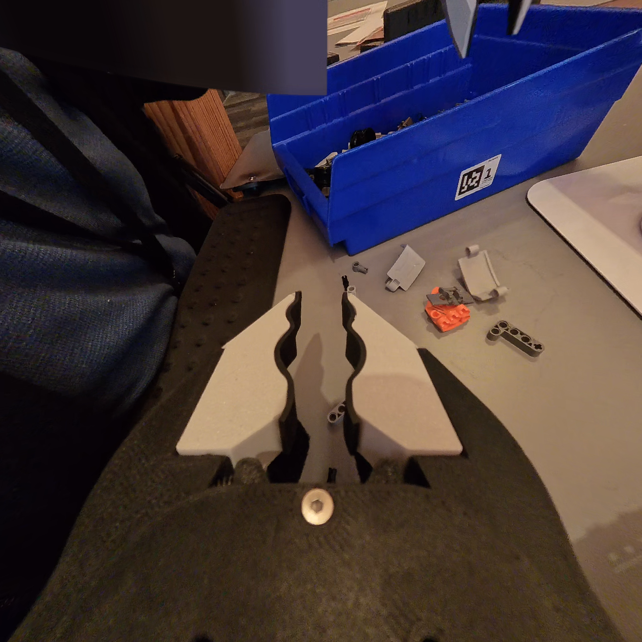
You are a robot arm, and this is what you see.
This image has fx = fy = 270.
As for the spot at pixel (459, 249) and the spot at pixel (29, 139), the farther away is the spot at pixel (459, 249).
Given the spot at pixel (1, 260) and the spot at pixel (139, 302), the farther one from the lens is the spot at pixel (139, 302).
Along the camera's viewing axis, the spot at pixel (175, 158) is 16 in out.
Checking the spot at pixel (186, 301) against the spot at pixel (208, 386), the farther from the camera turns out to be the spot at pixel (186, 301).
